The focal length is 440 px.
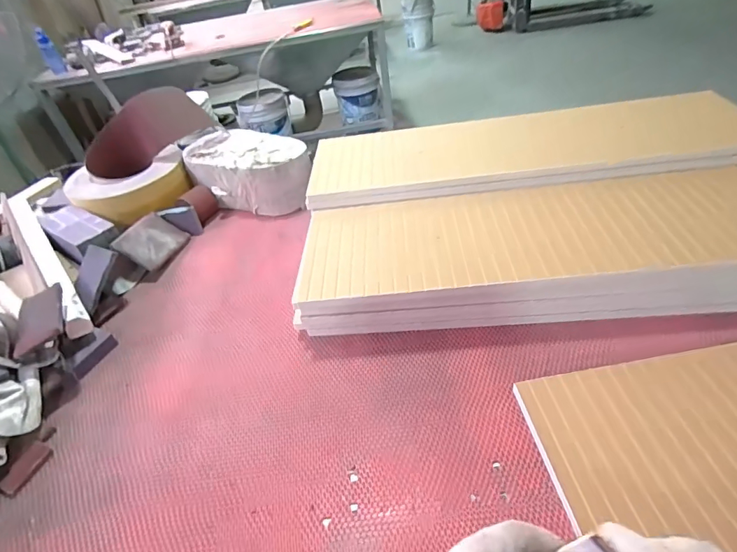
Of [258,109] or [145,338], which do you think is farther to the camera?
[258,109]

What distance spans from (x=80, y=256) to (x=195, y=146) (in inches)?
13.55

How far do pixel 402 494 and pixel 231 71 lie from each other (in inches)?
94.05

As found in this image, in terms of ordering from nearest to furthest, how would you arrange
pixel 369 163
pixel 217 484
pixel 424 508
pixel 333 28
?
pixel 424 508, pixel 217 484, pixel 369 163, pixel 333 28

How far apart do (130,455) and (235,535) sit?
0.631 feet

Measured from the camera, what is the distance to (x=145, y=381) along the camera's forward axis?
63.7cm

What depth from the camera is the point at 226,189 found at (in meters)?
0.919

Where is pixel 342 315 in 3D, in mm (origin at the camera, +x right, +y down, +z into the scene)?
(-36, 56, 618)

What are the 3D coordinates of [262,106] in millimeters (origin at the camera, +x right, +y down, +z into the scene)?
(-561, -897, 2308)

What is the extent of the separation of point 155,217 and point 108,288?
168 millimetres

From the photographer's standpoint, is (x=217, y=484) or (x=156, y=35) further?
(x=156, y=35)

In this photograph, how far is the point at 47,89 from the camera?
2109mm

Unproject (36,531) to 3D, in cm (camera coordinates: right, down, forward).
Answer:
(-38.1, 29.3, 49.9)

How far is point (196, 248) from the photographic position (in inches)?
33.56

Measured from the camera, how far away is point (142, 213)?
0.892m

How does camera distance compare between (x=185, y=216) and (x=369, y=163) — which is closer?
(x=369, y=163)

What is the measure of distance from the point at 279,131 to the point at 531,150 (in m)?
1.992

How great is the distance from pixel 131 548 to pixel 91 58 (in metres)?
2.393

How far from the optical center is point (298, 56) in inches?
90.93

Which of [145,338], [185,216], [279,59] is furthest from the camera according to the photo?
[279,59]

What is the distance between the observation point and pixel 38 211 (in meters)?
0.929

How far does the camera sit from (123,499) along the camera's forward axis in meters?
0.519

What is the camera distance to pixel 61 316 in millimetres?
624
